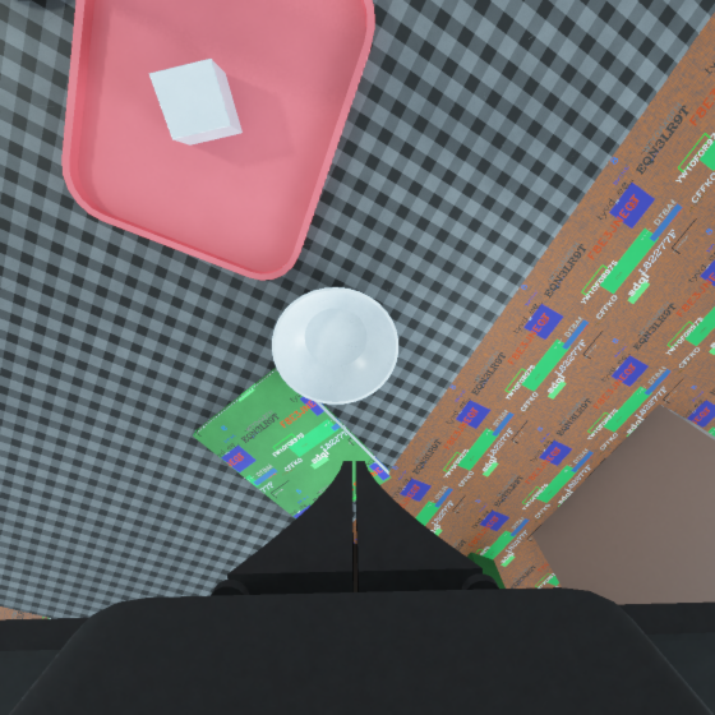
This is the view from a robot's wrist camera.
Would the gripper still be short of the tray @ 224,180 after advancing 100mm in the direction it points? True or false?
true
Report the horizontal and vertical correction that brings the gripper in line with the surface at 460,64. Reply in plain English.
96mm right and 251mm up to line up with the surface at 460,64.
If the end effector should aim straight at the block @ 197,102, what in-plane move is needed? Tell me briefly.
Roughly 122mm left and 201mm up.
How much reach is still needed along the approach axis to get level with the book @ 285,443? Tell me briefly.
Roughly 339mm.
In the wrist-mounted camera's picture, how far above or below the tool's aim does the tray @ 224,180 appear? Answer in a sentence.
Shift 158mm up to line up.
